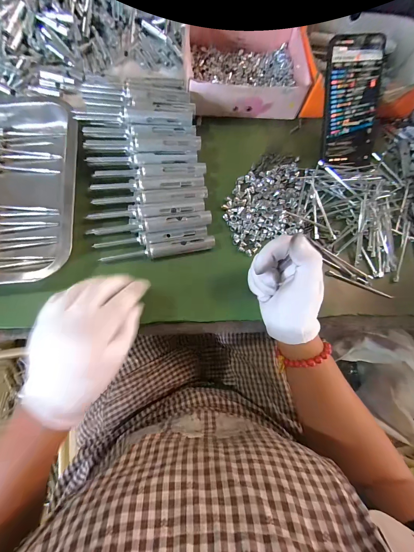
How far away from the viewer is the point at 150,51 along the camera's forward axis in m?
0.389

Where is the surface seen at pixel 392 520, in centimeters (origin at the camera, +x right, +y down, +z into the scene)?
(12.5, 16.4, 15.9)

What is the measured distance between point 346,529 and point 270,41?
0.592m

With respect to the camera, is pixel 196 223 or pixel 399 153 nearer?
pixel 196 223

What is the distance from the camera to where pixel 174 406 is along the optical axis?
1.161 feet

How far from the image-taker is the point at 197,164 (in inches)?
12.65

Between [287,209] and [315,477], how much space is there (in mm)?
294

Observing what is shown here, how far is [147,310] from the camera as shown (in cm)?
29.6

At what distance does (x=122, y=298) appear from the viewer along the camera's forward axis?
0.785 ft

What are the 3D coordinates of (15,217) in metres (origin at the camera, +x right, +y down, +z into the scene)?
(-0.268, -0.081, 0.331)

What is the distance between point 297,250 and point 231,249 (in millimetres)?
116

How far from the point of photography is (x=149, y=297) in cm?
29.8

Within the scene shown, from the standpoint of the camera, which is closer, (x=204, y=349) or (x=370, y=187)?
(x=370, y=187)

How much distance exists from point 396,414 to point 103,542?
676 mm

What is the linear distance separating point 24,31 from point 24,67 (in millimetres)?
51

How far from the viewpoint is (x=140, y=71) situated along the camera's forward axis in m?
0.382

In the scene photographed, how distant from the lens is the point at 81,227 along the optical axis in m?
0.316

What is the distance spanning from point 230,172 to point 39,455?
0.415 metres

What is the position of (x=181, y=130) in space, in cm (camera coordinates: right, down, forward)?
(-3.4, -19.2, 31.2)

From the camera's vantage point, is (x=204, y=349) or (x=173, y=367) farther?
(x=204, y=349)

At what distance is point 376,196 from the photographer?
0.327 m
